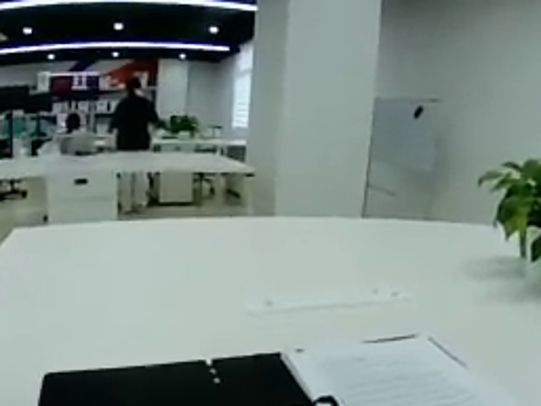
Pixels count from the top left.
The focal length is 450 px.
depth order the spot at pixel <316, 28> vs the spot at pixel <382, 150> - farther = The spot at pixel <382, 150>
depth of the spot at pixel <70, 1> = 440 cm
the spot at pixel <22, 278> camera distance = 68 cm
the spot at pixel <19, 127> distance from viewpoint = 510 cm
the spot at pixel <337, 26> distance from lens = 295 cm
